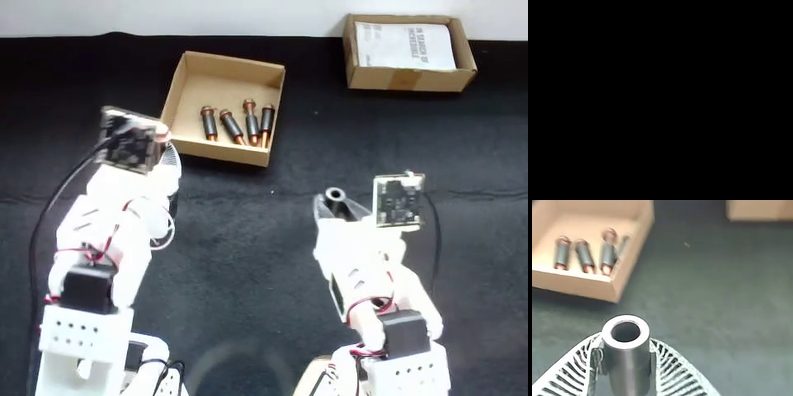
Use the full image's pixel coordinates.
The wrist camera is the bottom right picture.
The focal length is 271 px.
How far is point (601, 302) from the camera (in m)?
0.328
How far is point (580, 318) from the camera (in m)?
0.318
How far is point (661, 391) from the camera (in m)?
0.095
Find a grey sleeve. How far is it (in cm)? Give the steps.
Location: (626, 373)
Edge pixels: (602, 358), (650, 358)
Apparent size = 650 - 602 = 48 px
True size ~ 2.1 cm
Distance from the camera = focal length * true size / apparent size = 271 * 2.1 / 48 = 11.9 cm
